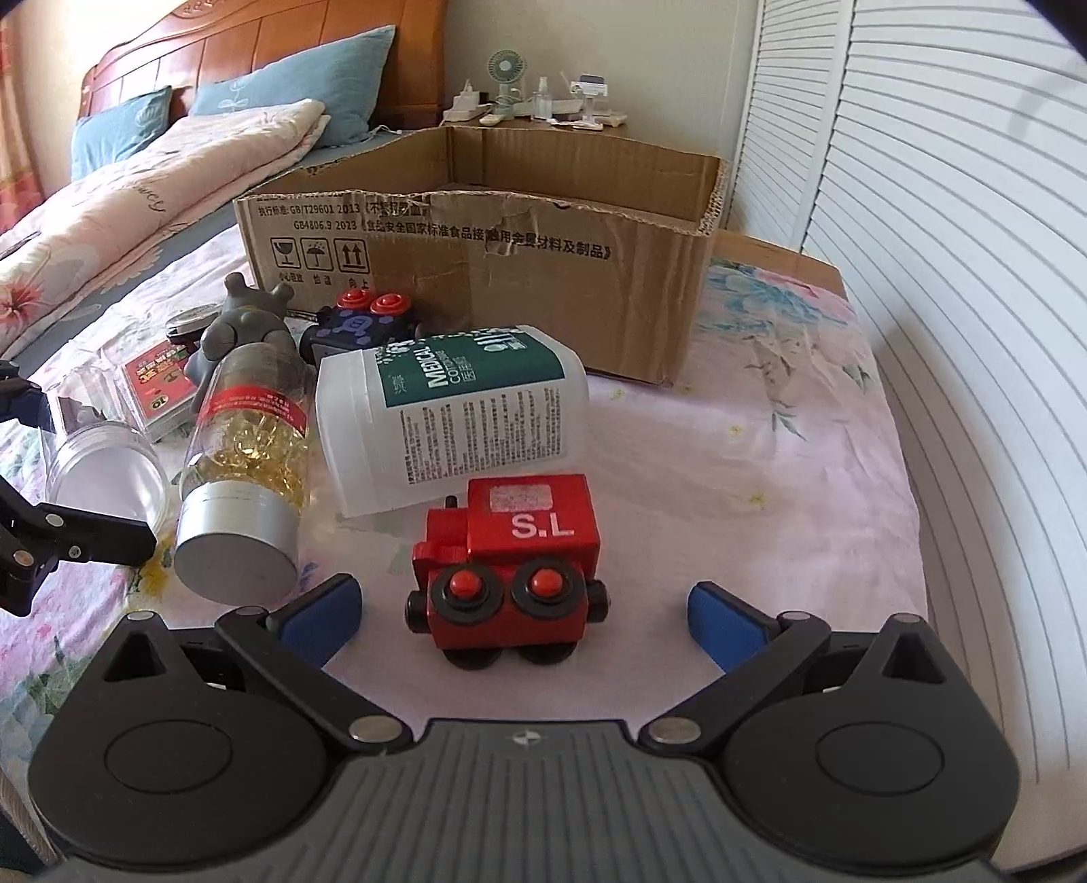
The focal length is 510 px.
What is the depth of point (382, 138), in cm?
103.1
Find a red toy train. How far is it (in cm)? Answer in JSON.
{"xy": [503, 568], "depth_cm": 13.2}
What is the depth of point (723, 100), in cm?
109.7
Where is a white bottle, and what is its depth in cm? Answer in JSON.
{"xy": [413, 418], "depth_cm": 14.3}
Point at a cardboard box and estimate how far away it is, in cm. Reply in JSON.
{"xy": [586, 240], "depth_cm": 18.3}
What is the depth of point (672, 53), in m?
1.03
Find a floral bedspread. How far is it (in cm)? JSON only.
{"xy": [760, 476], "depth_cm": 18.6}
